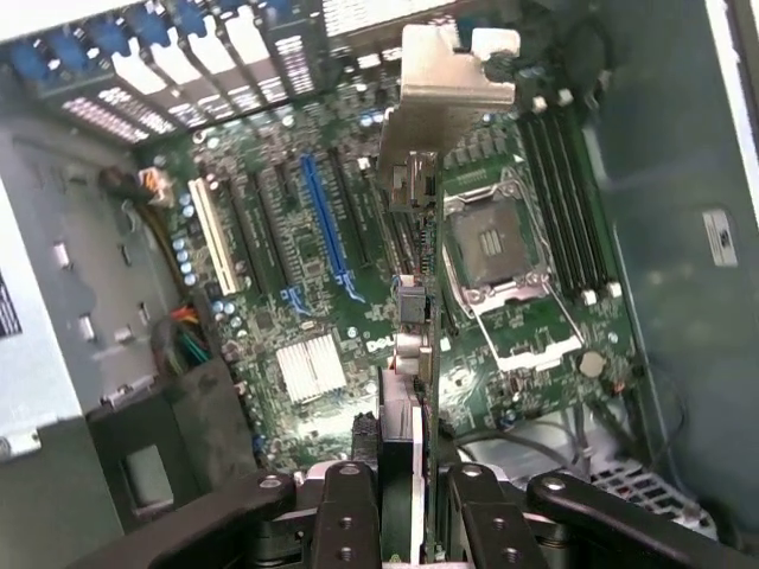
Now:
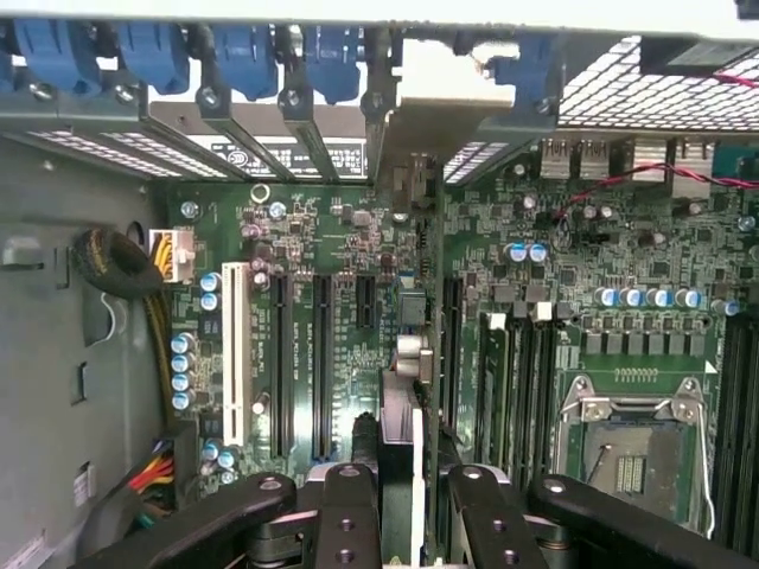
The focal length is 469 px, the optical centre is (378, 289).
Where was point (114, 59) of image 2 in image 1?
[95, 49]
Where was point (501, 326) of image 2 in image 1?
[366, 165]
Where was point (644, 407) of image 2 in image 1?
[482, 195]
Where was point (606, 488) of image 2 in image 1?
[478, 256]
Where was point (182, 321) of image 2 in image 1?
[176, 232]
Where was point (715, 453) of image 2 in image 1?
[540, 212]
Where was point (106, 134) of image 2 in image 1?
[100, 95]
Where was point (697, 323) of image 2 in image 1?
[499, 132]
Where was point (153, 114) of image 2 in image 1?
[120, 72]
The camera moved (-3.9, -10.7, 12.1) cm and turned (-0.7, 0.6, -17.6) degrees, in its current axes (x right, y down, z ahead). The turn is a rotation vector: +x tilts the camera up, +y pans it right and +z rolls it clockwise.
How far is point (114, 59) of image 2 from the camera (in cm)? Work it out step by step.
In image 1: (95, 49)
Lens distortion: small
Without the rotation = (95, 49) rotated by (0.7, -0.6, 17.6) degrees = (174, -36)
Disparity in y = -36 − 59 = -95 px
Pixels from centre = -36 − 289 = -325 px
Depth = (focal length × move down − pixels from centre × move ahead) / disparity = (469 × (-10.7) − (-325) × 12.1) / (-95) = (-5018.3 − (-3932.5)) / (-95) = -1085.8 / (-95) = 11.4 cm
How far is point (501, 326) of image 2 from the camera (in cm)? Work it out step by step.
In image 1: (366, 165)
Lens distortion: small
Without the rotation = (366, 165) rotated by (0.7, -0.6, 17.6) degrees = (400, 160)
Disparity in y = 160 − 326 = -166 px
Pixels from centre = 160 − 289 = -129 px
Depth = (focal length × move down − pixels from centre × move ahead) / disparity = (469 × (-10.7) − (-129) × 12.1) / (-166) = (-5018.3 − (-1560.9)) / (-166) = -3457.4 / (-166) = 20.8 cm
